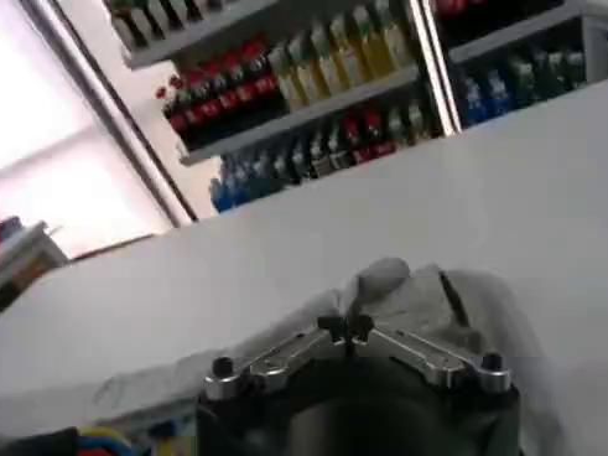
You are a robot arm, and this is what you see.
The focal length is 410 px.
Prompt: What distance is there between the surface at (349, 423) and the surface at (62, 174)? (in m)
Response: 2.760

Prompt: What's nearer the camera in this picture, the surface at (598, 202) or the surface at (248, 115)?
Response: surface at (598, 202)

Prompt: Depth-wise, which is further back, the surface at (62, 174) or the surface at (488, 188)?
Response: surface at (62, 174)

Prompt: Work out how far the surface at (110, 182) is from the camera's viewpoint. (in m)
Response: 2.440

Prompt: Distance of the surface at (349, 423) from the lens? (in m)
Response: 0.117

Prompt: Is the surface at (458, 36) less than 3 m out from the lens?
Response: Yes

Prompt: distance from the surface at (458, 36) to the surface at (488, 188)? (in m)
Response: 0.922

